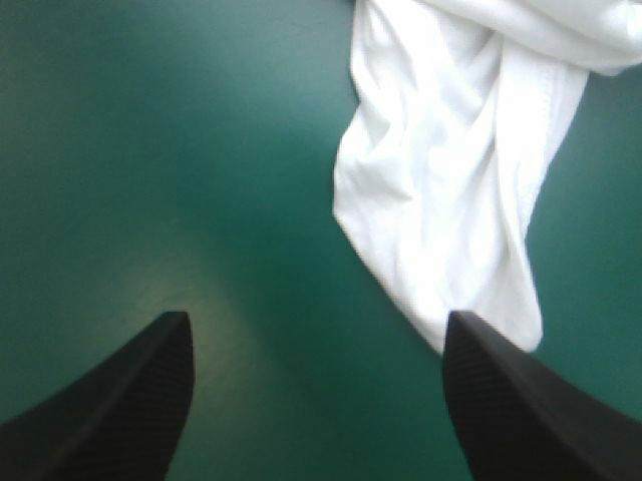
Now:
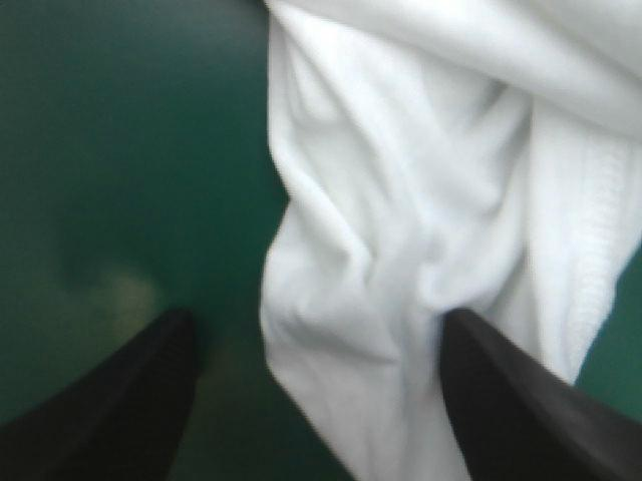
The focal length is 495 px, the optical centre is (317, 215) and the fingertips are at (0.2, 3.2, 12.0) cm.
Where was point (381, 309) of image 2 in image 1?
[407, 159]
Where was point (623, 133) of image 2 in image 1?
[552, 57]
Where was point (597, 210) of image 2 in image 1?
[537, 106]
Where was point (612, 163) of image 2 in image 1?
[546, 77]
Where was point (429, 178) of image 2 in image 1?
[442, 88]
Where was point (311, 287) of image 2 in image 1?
[367, 148]
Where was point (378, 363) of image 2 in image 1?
[403, 200]
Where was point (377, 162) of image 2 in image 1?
[411, 65]
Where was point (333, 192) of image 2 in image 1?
[384, 91]
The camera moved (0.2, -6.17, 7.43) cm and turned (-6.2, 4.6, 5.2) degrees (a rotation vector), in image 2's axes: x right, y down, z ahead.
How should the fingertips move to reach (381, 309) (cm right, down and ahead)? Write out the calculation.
Same point in image 1: (407, 159)
Lens distortion: small
With the camera's turn undone = (407, 159) rotated by (6.2, -4.6, -5.2) degrees = (360, 99)
Shift in y = 99 - 309 = -210 px
Pixels from centre = 99 - 215 = -116 px
Depth = (focal length · move down - pixels from centre · move ahead) / shift = (495 · (-6.17) - (-116) · 7.43) / (-210) = (-3054.15 - (-861.88)) / (-210) = -2192.27 / (-210) = 10.4 cm
Right of the camera = (x - centre x) · depth / focal length = (381 - 317) · 10.4 / 495 = 1.3 cm
Down from the camera = (y - centre y) · depth / focal length = (309 - 215) · 10.4 / 495 = 2.0 cm
From the fingertips = (right, down, depth) - fingertips = (1.3, 2.0, 10.4) - (0.2, 3.2, 12.0) = (1.1, -1.2, -1.6) cm
Between the fingers? maybe
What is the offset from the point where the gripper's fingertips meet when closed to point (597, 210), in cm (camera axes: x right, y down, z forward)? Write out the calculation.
Same point in image 1: (537, 106)
Lens distortion: small
With the camera's turn undone = (537, 106) rotated by (6.2, -4.6, -5.2) degrees = (484, 35)
Shift in y = 35 - 210 = -175 px
Pixels from centre = 35 - 215 = -180 px
Depth = (focal length · move down - pixels from centre · move ahead) / shift = (495 · (-6.17) - (-180) · 7.43) / (-175) = (-3054.15 - (-1337.4)) / (-175) = -1716.75 / (-175) = 9.8 cm
Right of the camera = (x - centre x) · depth / focal length = (597 - 317) · 9.8 / 495 = 5.5 cm
Down from the camera = (y - centre y) · depth / focal length = (210 - 215) · 9.8 / 495 = -0.1 cm
From the fingertips = (right, down, depth) - fingertips = (5.5, -0.1, 9.8) - (0.2, 3.2, 12.0) = (5.3, -3.3, -2.2) cm
Between the fingers? no
